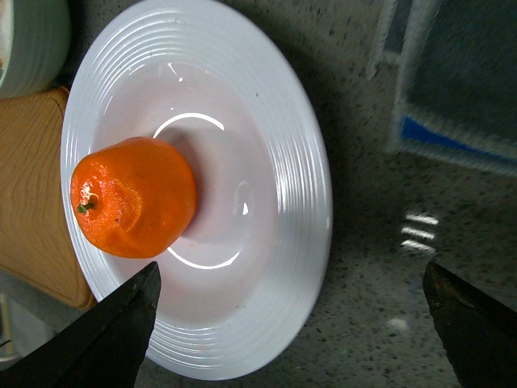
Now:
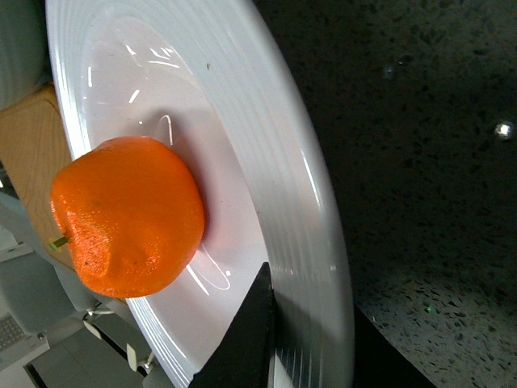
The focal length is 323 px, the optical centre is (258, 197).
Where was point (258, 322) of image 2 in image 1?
on the gripper
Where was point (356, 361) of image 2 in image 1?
on the gripper
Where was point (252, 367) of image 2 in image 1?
on the gripper
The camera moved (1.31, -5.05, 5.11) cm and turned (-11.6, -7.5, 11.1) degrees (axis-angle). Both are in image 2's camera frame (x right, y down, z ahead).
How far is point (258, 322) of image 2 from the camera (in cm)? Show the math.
Same point in image 1: it moves with the camera, so can't triangulate
Depth ~ 7.3 cm
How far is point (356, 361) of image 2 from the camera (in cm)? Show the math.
Same point in image 1: it moves with the camera, so can't triangulate
Depth ~ 6.3 cm
